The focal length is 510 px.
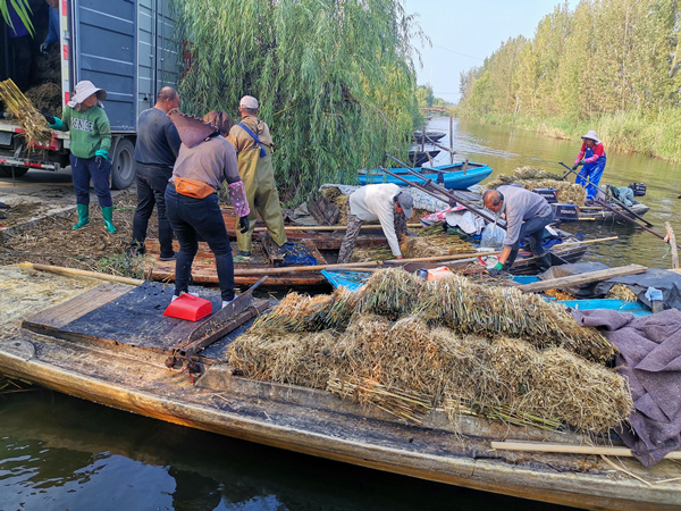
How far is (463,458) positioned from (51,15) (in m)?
8.99

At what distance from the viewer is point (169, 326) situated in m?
4.29

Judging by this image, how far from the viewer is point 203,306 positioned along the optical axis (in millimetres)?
4434

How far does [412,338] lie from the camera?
11.0 ft

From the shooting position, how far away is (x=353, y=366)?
343cm

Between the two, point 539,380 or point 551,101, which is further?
point 551,101

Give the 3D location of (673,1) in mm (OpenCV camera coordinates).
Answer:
(16470, -12542, 25141)

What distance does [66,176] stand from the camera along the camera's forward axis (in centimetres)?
1008

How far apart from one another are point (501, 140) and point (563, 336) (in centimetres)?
3256

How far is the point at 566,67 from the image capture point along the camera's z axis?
38.7 metres

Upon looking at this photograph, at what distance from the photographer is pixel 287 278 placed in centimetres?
608

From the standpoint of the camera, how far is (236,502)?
339 cm

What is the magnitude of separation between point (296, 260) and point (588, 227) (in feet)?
27.2

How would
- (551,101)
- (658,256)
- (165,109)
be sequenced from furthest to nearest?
(551,101) > (658,256) > (165,109)

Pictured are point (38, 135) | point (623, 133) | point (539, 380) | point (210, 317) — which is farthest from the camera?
point (623, 133)

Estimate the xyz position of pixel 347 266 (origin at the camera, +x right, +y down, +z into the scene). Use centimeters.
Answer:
(9, 13, 614)

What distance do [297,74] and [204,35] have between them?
1.84 m

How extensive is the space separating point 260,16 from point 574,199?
26.4 ft

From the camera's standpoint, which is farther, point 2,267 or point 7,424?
point 2,267

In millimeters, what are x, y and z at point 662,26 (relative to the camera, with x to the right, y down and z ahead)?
(16452, -11694, 26000)

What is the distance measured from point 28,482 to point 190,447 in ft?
3.40

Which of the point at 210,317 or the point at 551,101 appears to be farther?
the point at 551,101

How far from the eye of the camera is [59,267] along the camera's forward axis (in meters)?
5.39
